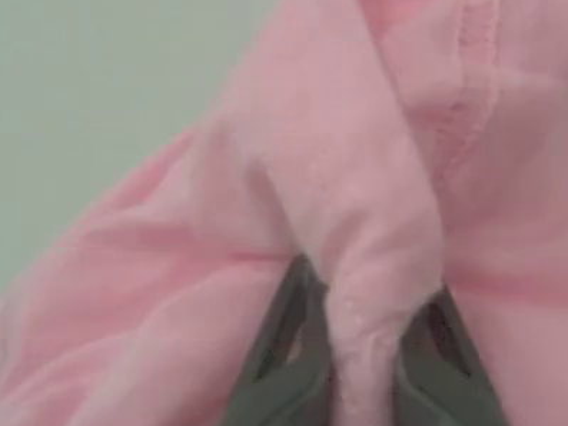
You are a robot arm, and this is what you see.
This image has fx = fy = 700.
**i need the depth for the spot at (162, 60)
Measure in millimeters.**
423

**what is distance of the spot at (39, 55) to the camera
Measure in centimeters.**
44.1

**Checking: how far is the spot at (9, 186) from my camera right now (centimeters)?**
47.3

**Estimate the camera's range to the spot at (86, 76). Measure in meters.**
0.438

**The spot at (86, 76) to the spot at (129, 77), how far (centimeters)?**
2.7

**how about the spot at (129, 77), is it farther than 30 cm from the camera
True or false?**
True.

